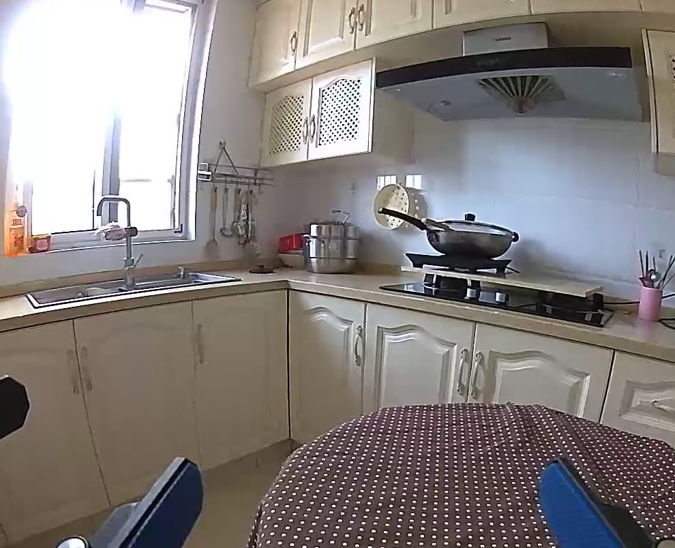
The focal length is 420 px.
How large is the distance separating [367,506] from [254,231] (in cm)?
195.3

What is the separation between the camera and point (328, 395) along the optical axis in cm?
158.0

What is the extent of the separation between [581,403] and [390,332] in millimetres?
648

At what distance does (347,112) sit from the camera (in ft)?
5.928

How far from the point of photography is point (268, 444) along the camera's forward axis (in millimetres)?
1674

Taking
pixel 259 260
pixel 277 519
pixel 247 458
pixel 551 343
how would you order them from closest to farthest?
pixel 277 519 → pixel 551 343 → pixel 247 458 → pixel 259 260

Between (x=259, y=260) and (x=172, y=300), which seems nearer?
(x=172, y=300)

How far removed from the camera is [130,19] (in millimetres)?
1715

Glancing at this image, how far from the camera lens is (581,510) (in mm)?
77

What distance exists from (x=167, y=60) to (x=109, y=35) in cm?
37.0

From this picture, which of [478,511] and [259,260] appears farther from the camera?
[259,260]

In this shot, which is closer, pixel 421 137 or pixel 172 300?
pixel 172 300

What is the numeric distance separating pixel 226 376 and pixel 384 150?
1.133 m

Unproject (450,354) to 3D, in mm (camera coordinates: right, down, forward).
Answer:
(337, 237, 1211)

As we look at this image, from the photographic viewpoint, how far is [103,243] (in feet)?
5.323

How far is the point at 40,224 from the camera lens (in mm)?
1527

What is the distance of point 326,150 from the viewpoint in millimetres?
1900

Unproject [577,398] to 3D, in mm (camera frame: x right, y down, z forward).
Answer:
(629, 308, 937)

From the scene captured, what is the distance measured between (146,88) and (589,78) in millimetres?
1938

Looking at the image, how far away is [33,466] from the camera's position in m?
0.954

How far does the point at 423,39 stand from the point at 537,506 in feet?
5.195

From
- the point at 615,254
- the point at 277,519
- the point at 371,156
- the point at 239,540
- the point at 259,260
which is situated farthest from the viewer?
the point at 259,260

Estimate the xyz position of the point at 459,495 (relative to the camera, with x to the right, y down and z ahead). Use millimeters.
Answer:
(136, 245, 408)
